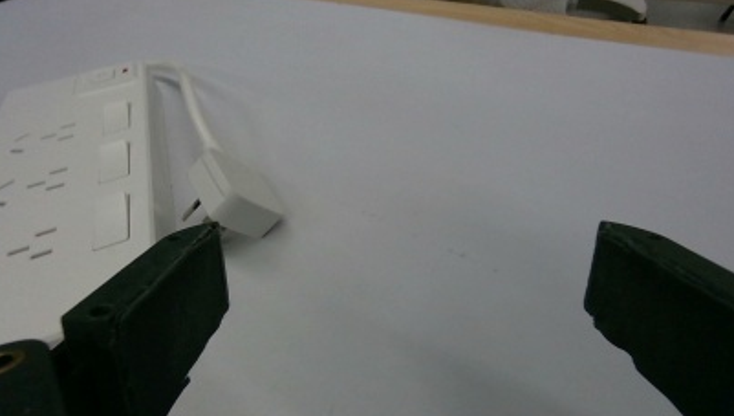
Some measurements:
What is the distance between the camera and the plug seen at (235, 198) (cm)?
Maybe 16.1 centimetres.

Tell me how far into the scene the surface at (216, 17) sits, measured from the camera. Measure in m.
Somewhere near 0.397 metres.

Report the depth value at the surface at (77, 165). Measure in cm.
Its depth is about 19.7 centimetres.

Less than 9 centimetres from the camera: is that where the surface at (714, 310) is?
yep

